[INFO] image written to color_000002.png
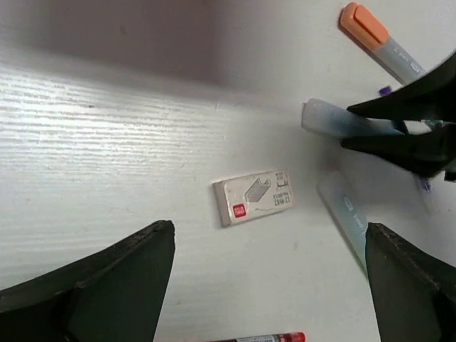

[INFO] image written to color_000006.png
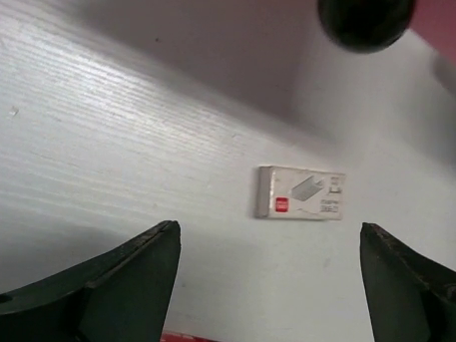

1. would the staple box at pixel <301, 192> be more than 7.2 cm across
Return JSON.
{"answer": false}
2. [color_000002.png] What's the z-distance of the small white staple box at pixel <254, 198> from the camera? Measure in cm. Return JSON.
{"answer_cm": 27}
